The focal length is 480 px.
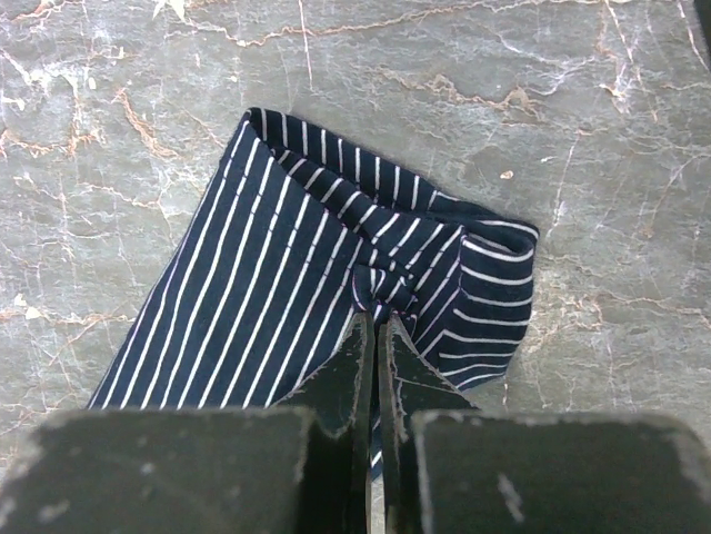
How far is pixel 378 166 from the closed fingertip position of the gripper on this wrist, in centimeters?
4.9

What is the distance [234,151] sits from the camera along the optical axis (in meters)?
0.162

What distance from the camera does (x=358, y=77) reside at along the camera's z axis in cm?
15.1

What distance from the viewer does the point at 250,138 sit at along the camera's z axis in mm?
159

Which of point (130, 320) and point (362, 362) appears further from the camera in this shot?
point (130, 320)

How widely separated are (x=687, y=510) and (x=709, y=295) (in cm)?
13.4

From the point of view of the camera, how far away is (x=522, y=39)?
0.138 metres

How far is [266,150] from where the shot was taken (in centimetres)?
15.8

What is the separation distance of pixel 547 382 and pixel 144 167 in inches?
6.10

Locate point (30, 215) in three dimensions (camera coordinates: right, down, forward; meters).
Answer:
(-0.123, -0.020, 0.188)

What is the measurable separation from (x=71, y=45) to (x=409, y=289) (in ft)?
0.483

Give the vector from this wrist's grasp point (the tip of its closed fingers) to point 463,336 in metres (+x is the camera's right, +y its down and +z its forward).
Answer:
(0.027, 0.005, 0.001)

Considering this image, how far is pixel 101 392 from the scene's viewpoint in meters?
0.188

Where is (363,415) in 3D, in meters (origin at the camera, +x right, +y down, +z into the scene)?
(0.001, 0.023, 0.074)

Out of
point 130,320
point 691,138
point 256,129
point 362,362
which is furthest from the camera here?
point 130,320

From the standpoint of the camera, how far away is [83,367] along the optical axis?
19.1 cm

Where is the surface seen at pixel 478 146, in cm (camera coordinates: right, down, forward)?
(3.8, -3.7, 14.5)

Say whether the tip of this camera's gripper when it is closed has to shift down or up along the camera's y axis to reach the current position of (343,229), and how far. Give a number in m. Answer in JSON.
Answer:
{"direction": "up", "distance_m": 0.029}

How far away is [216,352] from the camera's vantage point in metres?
0.174

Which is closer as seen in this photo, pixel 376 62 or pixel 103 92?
pixel 376 62

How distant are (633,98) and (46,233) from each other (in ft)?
0.680

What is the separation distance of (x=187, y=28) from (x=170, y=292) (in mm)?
90

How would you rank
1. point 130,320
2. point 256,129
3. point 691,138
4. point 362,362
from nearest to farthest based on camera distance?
1. point 362,362
2. point 691,138
3. point 256,129
4. point 130,320

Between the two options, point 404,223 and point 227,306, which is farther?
point 227,306

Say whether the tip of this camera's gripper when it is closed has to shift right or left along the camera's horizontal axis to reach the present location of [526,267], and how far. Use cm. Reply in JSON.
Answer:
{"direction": "right", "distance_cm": 4.4}

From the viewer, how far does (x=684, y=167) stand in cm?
13.2

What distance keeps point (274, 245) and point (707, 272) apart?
0.435 ft
